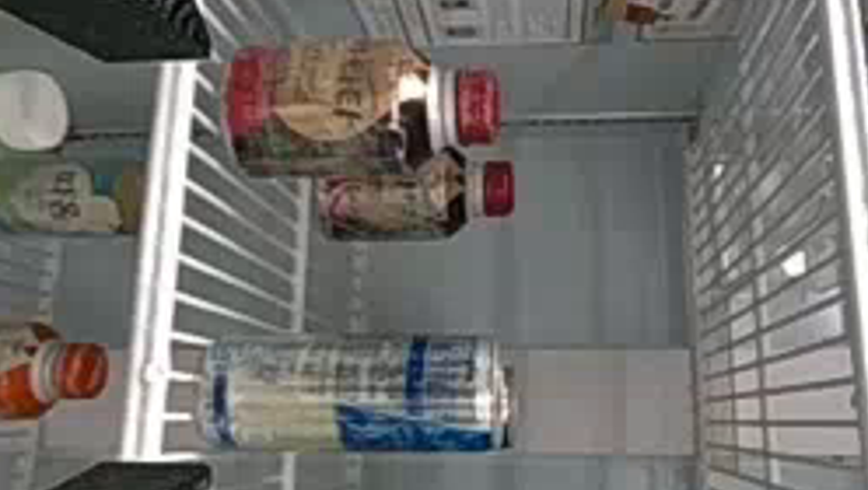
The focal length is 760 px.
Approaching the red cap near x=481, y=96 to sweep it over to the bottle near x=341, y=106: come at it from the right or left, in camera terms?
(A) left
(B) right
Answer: (B) right
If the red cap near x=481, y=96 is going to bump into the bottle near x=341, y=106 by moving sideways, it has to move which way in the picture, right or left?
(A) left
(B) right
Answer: (A) left
